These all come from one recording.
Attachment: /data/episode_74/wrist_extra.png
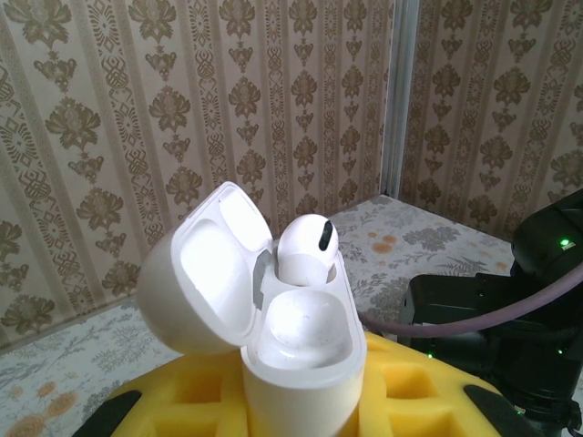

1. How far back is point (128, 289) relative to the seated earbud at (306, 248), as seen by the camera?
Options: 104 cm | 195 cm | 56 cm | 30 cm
56 cm
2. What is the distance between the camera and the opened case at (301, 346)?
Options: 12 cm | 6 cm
6 cm
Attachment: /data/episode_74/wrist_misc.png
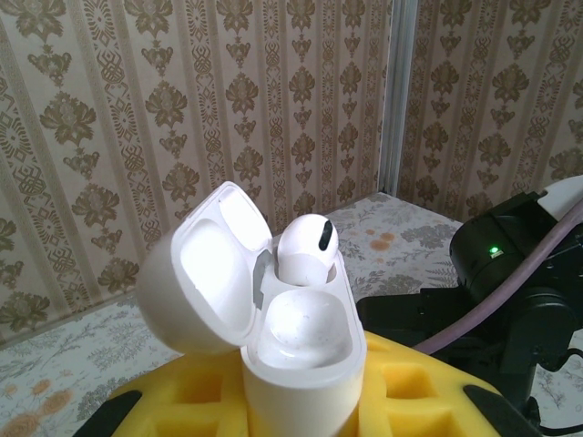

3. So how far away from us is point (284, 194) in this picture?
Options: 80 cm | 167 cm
80 cm
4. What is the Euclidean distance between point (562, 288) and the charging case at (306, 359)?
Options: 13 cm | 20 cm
20 cm
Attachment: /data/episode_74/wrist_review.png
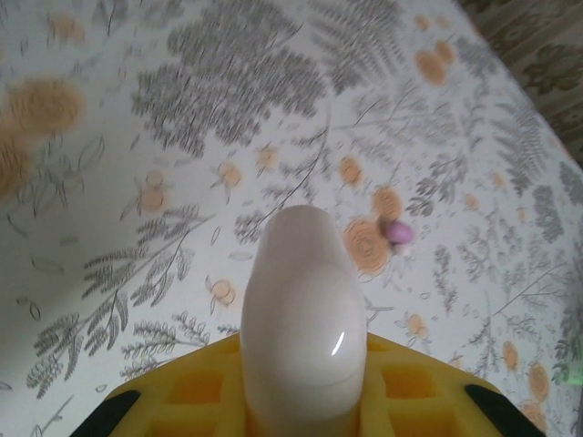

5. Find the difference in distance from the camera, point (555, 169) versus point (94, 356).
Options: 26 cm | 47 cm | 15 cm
26 cm
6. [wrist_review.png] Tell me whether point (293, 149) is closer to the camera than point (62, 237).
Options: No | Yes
No
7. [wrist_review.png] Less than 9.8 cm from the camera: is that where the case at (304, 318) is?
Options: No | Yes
Yes
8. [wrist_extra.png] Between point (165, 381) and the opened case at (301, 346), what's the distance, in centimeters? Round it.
3 cm
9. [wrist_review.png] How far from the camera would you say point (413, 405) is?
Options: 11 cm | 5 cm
5 cm
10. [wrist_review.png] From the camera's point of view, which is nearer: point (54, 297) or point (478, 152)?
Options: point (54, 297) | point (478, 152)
point (54, 297)
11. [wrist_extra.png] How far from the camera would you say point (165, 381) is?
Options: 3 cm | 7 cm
7 cm
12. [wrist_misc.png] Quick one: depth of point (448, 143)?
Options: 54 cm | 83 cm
83 cm
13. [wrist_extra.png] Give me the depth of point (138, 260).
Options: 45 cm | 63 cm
63 cm
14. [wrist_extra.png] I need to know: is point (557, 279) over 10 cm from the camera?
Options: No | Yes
Yes
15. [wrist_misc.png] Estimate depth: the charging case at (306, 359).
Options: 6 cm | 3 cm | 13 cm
6 cm
